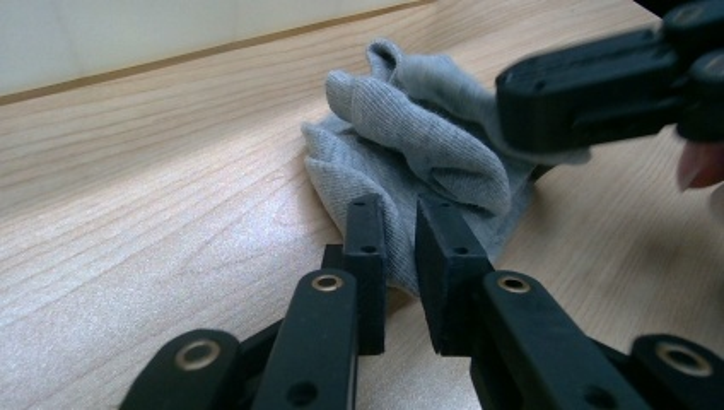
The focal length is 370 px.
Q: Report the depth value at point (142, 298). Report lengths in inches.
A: 3.8 inches.
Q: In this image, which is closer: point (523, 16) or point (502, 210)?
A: Point (502, 210).
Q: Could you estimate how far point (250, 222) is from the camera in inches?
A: 4.6 inches.
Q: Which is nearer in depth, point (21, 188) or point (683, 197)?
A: Point (21, 188).
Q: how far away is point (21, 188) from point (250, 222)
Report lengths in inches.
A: 2.4 inches.
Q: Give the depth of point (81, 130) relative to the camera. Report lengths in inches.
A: 4.6 inches.
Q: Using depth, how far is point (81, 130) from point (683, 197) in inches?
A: 10.7 inches.
